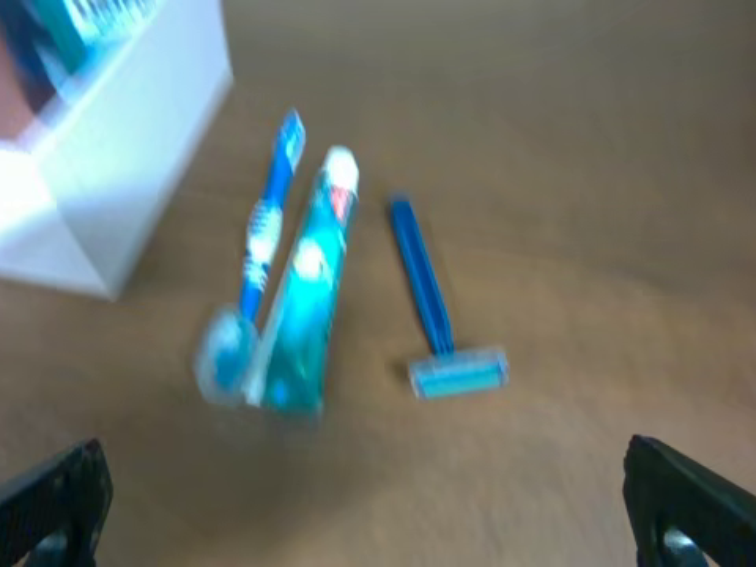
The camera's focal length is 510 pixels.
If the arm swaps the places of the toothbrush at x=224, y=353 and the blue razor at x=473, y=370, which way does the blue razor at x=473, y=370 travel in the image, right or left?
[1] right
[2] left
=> [2] left
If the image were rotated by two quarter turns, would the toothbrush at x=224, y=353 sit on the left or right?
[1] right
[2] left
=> [1] right
